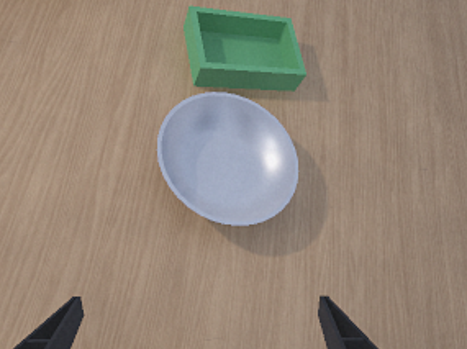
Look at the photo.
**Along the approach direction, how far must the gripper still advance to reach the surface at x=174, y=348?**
Approximately 6.1 cm.

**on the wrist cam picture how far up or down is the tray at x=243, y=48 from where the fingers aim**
8.6 cm up.

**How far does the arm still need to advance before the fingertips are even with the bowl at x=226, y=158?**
Approximately 16.8 cm.

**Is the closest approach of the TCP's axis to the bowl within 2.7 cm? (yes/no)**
Yes.

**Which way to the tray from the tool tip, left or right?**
Right.

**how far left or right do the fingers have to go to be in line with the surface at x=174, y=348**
2.2 cm left.

